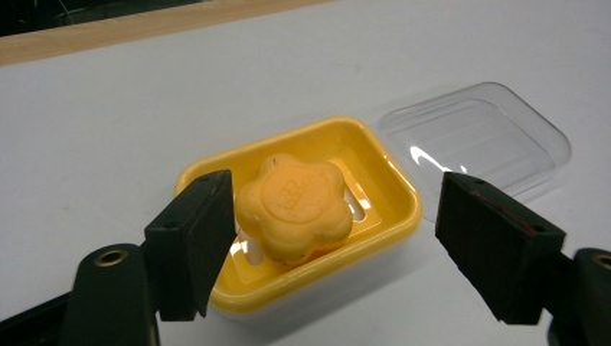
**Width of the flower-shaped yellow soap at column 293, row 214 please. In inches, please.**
2.3 inches.

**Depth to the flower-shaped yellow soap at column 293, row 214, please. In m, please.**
0.159 meters.

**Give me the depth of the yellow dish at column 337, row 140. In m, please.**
0.220 meters.

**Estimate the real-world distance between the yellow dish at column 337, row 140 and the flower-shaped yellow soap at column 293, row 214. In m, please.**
0.080 meters.

